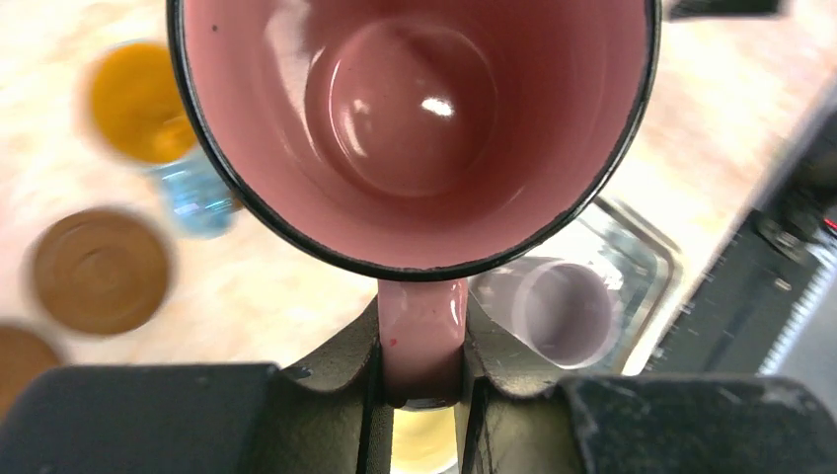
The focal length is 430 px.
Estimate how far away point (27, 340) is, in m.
0.349
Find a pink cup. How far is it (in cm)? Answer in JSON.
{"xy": [417, 125], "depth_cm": 13.8}
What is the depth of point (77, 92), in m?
0.379
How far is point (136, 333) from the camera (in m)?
0.371
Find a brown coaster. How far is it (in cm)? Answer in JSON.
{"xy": [100, 262], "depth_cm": 36.5}
